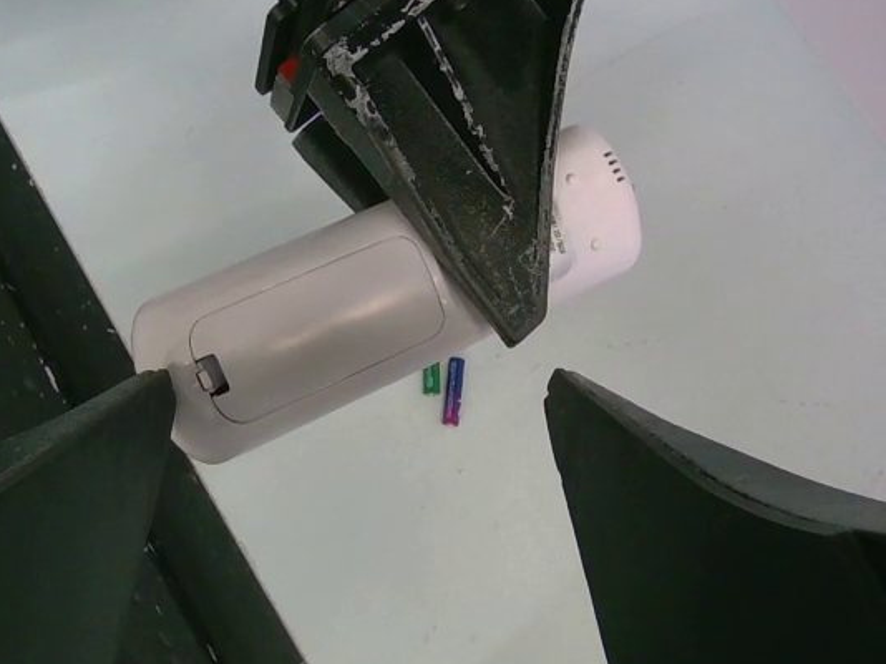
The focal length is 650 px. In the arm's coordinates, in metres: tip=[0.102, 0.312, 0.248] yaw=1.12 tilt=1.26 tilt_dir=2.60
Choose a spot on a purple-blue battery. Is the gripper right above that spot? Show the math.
Purple-blue battery: pixel (448, 419)
Where the gripper would land: (345, 395)
Error right in the picture ≈ 0.117 m
Error up in the picture ≈ 0.041 m (as if seen from straight overhead; perspective puts the point's pixel below the landing spot)
Picture right, in the arm's axes = (cos(yaw), sin(yaw)) = (cos(1.12), sin(1.12)) = (0.436, 0.900)
Picture up, in the arm's axes = (-sin(yaw), cos(yaw)) = (-0.900, 0.436)
Move = error right · picture right + error up · picture up = 0.117 · (0.436, 0.900) + 0.041 · (-0.900, 0.436) = (0.014, 0.123) m
New position = tip + move = (0.102, 0.312) + (0.014, 0.123) = (0.116, 0.435) m
Length of the move = √(0.014² + 0.123²) = 0.124 m
Lined up (within 0.02 m)? 0.124 ≥ 0.02, so no
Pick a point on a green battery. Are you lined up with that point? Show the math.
Green battery: pixel (427, 385)
Where the gripper would land: (345, 395)
Error right in the picture ≈ 0.104 m
Error up in the picture ≈ 0.061 m
Picture right, in the arm's axes = (cos(yaw), sin(yaw)) = (cos(1.12), sin(1.12)) = (0.436, 0.900)
Picture up, in the arm's axes = (-sin(yaw), cos(yaw)) = (-0.900, 0.436)
Move = error right · picture right + error up · picture up = 0.104 · (0.436, 0.900) + 0.061 · (-0.900, 0.436) = (-0.010, 0.120) m
New position = tip + move = (0.102, 0.312) + (-0.010, 0.120) = (0.092, 0.432) m
Length of the move = √((-0.010)² + 0.120²) = 0.120 m
Lined up (within 0.02 m)? 0.120 ≥ 0.02, so no
